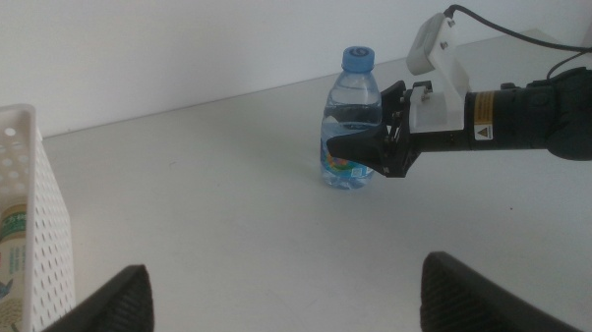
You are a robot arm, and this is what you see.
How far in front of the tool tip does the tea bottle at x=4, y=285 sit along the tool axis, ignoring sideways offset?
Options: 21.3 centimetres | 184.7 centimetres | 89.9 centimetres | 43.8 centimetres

21.3 centimetres

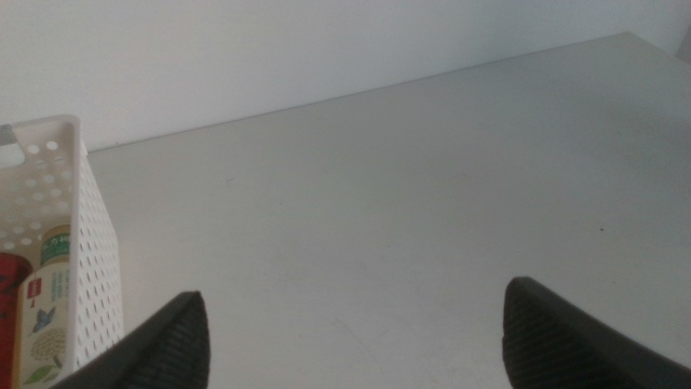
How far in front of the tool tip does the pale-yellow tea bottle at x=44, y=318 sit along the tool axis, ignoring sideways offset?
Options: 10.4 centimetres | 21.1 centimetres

21.1 centimetres

